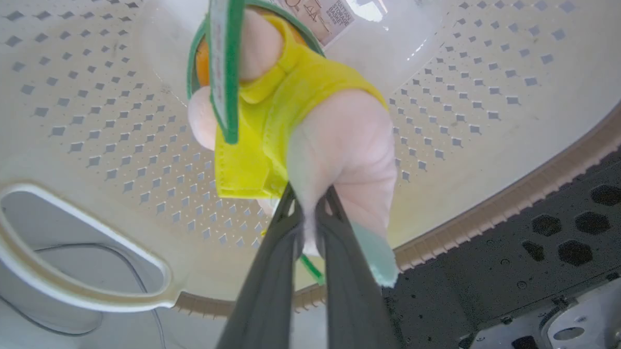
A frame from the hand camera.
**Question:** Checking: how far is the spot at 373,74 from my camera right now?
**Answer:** 24.1 cm or so.

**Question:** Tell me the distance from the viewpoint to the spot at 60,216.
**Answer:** I'd say 37.7 cm.

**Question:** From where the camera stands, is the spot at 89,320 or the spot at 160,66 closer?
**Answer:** The spot at 160,66 sits closer.

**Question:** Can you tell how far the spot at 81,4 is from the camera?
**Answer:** Somewhere near 15.1 cm.

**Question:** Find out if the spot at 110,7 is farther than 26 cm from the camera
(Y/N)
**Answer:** N

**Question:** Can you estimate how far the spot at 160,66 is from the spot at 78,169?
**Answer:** That's roughly 11.5 cm.

